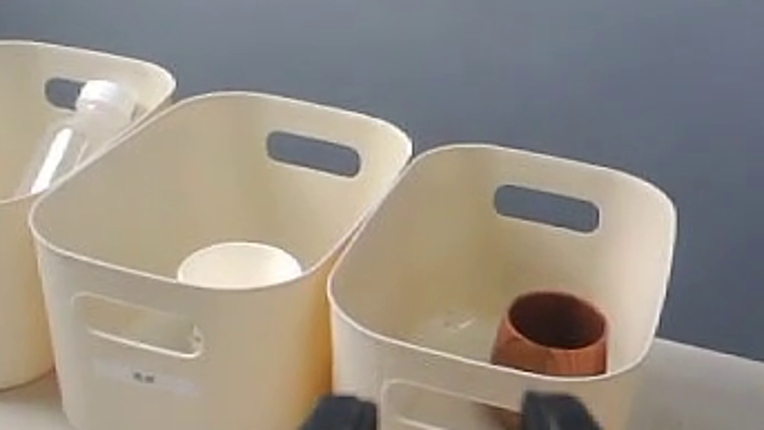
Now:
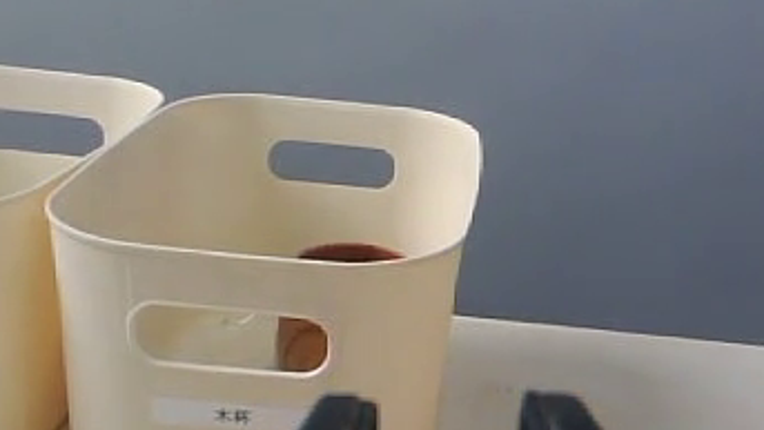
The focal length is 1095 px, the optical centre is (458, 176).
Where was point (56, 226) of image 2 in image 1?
[336, 310]
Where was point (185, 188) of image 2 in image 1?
[426, 227]
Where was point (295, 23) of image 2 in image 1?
[527, 22]
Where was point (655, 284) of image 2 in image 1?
out of view
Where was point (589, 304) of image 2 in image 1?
out of view
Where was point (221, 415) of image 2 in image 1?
out of view
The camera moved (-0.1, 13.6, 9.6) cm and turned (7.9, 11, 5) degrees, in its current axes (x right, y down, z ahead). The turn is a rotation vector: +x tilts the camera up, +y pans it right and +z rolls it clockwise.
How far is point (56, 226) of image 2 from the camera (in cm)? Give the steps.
In image 1: (336, 310)
Lens distortion: small
Without the rotation = (336, 310) rotated by (-7.9, -11, -5) degrees = (129, 497)
Parallax in y = 497 - 226 = 271 px
Pixels from centre = 497 - 176 = 321 px
Depth = (focal length * move down - pixels from centre * move ahead) / parallax = (1095 * 13.6 - 321 * 9.6) / 271 = (14892 - 3081.6) / 271 = 11810.4 / 271 = 43.6 cm
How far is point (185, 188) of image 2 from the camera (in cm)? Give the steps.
In image 1: (426, 227)
Lens distortion: small
Without the rotation = (426, 227) rotated by (-7.9, -11, -5) degrees = (221, 396)
Parallax in y = 396 - 188 = 208 px
Pixels from centre = 396 - 176 = 220 px
Depth = (focal length * move down - pixels from centre * move ahead) / parallax = (1095 * 13.6 - 220 * 9.6) / 208 = (14892 - 2112) / 208 = 12780 / 208 = 61.4 cm
